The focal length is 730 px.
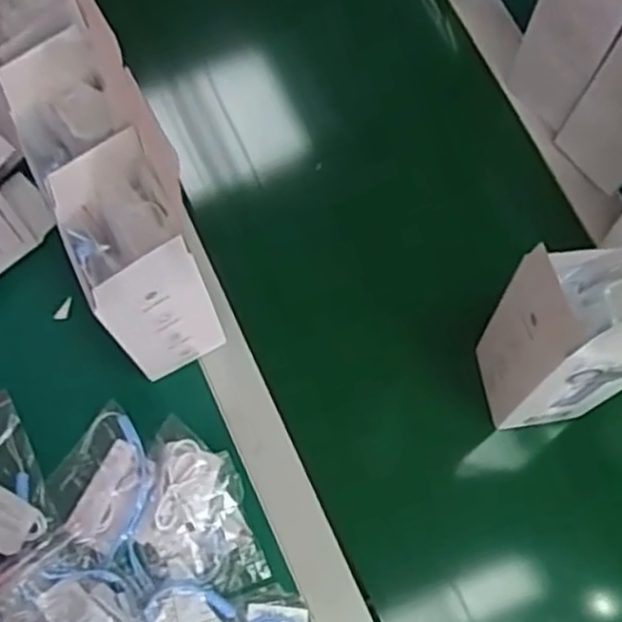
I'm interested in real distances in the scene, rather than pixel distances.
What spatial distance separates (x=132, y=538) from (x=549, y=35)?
1.677 ft

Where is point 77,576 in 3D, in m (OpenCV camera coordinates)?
(-0.174, 0.199, 0.521)

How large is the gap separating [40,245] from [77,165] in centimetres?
20.7

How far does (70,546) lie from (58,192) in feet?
0.854

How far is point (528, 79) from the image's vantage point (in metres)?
0.648

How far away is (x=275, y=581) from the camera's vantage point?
1.721 feet

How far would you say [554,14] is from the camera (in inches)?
23.63

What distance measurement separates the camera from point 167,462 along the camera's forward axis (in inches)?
21.47

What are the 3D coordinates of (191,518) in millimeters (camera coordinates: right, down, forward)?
(-90, 159, 534)

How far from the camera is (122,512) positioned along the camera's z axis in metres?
0.542

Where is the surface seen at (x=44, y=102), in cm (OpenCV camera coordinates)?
(-16.5, -12.4, 47.6)

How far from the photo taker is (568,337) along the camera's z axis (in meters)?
0.425

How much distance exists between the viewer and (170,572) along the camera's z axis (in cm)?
52.4

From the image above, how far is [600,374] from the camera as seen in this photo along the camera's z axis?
0.464 meters

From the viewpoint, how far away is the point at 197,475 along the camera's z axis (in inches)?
21.20
